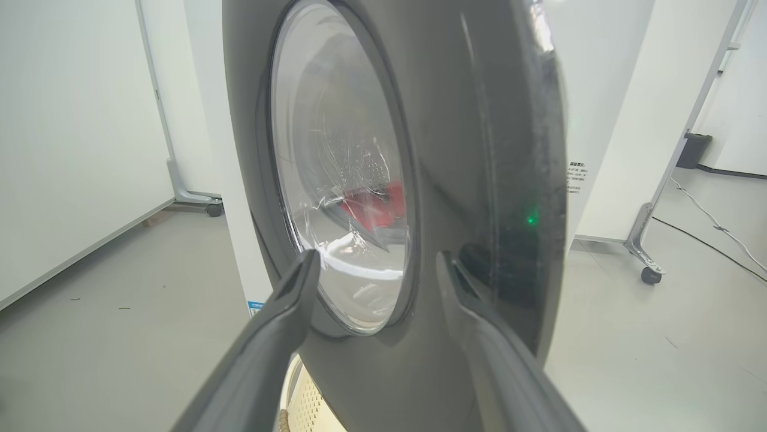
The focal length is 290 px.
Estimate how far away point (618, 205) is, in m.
0.99
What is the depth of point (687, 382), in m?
0.60
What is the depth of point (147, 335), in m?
0.66
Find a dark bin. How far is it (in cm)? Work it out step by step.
Location: (696, 144)
Edges: (688, 168), (699, 134)
Size in pixels = √((699 - 688)² + (168 - 134)²) = 36 px
Real size ≈ 26.0 cm
Depth = focal length × real size / size in pixels = 290 × 26.0 / 36 = 209.4 cm
